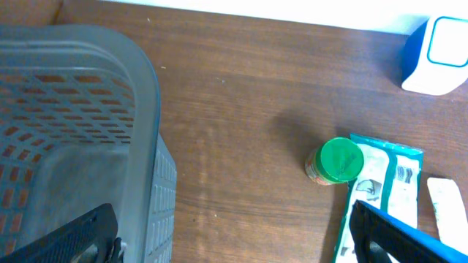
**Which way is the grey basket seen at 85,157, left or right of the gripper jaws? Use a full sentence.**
To center on the grey basket seen at 85,157, the arm must translate left.

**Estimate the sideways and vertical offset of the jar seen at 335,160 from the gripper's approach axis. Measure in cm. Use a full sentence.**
To center the jar seen at 335,160 on the tool axis, the gripper moves 15.1 centimetres to the right and 12.2 centimetres down.

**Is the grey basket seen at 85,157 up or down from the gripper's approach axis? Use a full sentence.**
In the gripper frame, the vertical direction toward the grey basket seen at 85,157 is down.

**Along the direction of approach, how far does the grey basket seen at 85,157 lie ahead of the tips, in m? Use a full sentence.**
Along where the gripper points, the separation between its tips and the grey basket seen at 85,157 is 0.281 metres.

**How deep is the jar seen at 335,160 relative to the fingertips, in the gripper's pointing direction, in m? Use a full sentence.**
The along-axis distance from the fingertips to the jar seen at 335,160 works out to 0.230 metres.

